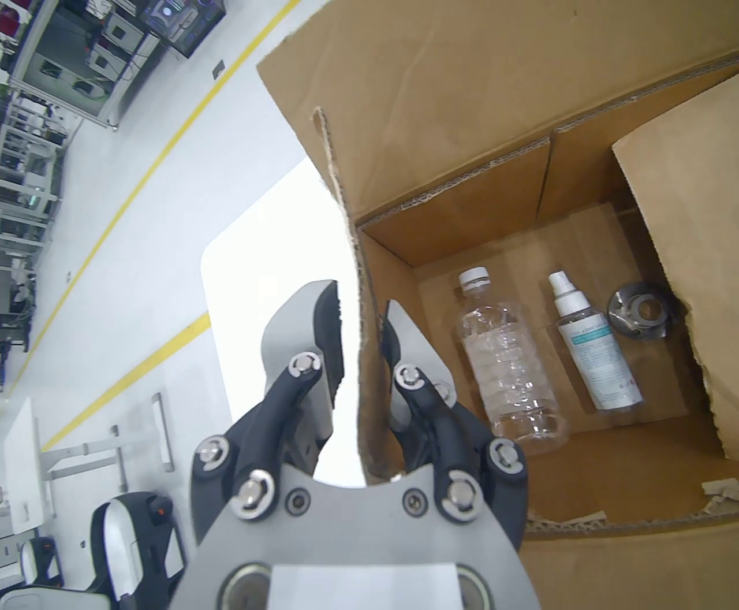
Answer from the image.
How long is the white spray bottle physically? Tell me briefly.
Lengthwise, the white spray bottle comes in at around 14.1 centimeters.
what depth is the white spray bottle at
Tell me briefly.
Along the camera's viewing axis, the white spray bottle is 23.8 centimeters out.
